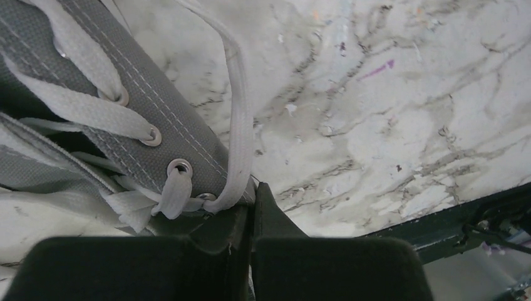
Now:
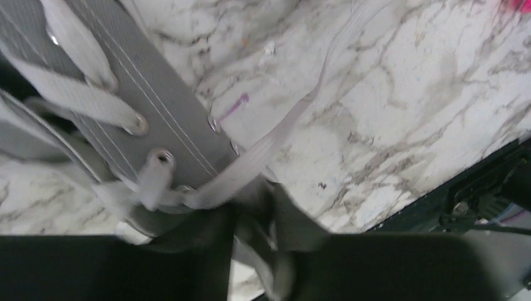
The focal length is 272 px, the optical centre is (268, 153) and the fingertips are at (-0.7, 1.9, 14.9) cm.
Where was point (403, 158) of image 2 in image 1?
[465, 164]
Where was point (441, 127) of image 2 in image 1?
[506, 146]
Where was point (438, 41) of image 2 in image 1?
out of view
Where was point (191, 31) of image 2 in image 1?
out of view
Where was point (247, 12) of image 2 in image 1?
out of view
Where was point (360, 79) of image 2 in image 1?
[477, 79]
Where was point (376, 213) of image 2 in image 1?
[420, 208]
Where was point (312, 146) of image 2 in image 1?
[411, 128]
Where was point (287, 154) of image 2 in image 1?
[391, 129]
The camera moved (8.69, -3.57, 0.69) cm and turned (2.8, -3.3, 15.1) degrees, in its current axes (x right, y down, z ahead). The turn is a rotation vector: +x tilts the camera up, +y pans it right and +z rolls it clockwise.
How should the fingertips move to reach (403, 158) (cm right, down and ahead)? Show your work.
In image 1: (465, 164)
Lens distortion: small
With the camera's turn undone = (465, 164) rotated by (-2.8, 3.3, -15.1) degrees = (487, 122)
Shift in x = 487 - 403 = 84 px
Pixels from centre = 487 - 268 = 219 px
Depth = (focal length * move right - pixels from centre * move ahead) / shift = (272 * 8.69 - 219 * 0.69) / 84 = (2363.68 - 151.11) / 84 = 2212.57 / 84 = 26.3 cm
Right of the camera = (x - centre x) * depth / focal length = (403 - 268) * 26.3 / 272 = 13.1 cm
Down from the camera = (y - centre y) * depth / focal length = (158 - 153) * 26.3 / 272 = 0.5 cm
From the fingertips = (right, down, depth) - fingertips = (13.1, 0.5, 26.3) - (-0.7, 1.9, 14.9) = (13.8, -1.4, 11.4) cm
Between the fingers? no
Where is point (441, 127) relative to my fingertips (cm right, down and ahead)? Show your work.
In image 1: (506, 146)
Lens distortion: small
With the camera's turn undone = (506, 146) rotated by (-2.8, 3.3, -15.1) degrees = (524, 92)
Shift in x = 524 - 441 = 83 px
Pixels from centre = 524 - 268 = 256 px
Depth = (focal length * move right - pixels from centre * move ahead) / shift = (272 * 8.69 - 256 * 0.69) / 83 = (2363.68 - 176.64) / 83 = 2187.04 / 83 = 26.3 cm
Right of the camera ≈ 17.0 cm
Down from the camera ≈ -2.5 cm
From the fingertips = (right, down, depth) - fingertips = (17.0, -2.5, 26.3) - (-0.7, 1.9, 14.9) = (17.7, -4.4, 11.4) cm
Between the fingers? no
